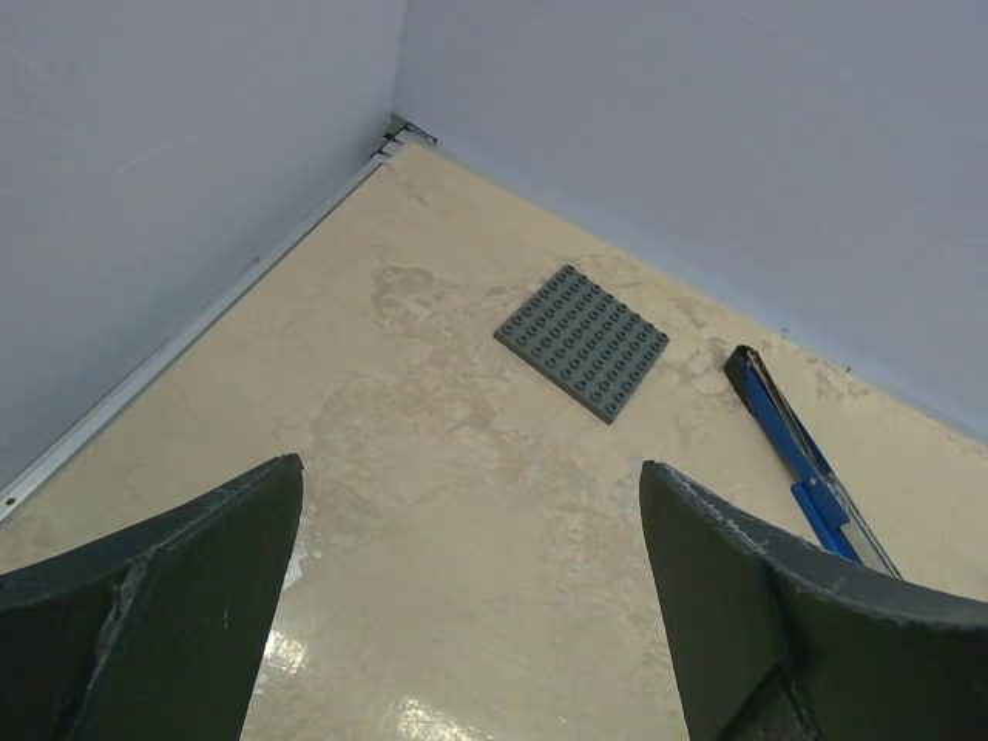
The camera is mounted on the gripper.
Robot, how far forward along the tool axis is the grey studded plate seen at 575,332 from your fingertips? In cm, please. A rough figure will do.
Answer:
32
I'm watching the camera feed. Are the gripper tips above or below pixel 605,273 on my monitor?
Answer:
below
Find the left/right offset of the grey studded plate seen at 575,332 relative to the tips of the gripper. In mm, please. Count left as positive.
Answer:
-75
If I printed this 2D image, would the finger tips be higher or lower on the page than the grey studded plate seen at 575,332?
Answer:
lower
